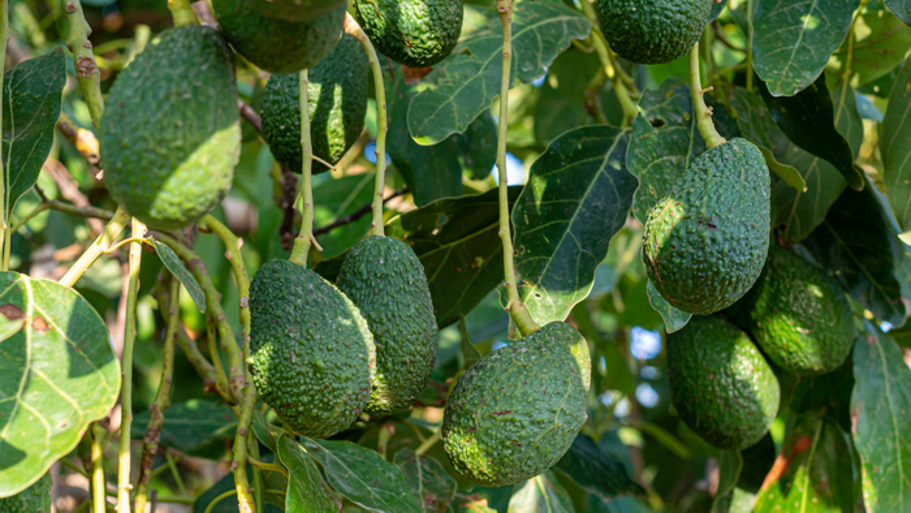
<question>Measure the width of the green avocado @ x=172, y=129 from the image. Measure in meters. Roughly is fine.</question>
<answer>0.06 m.</answer>
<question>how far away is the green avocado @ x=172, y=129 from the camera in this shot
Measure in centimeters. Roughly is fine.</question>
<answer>48 cm.</answer>
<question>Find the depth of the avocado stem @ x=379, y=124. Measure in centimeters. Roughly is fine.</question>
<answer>67 cm.</answer>
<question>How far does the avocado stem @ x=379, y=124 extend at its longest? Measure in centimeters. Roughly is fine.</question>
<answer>14 cm.</answer>
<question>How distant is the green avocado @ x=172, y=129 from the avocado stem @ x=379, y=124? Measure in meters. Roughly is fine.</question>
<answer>0.21 m.</answer>
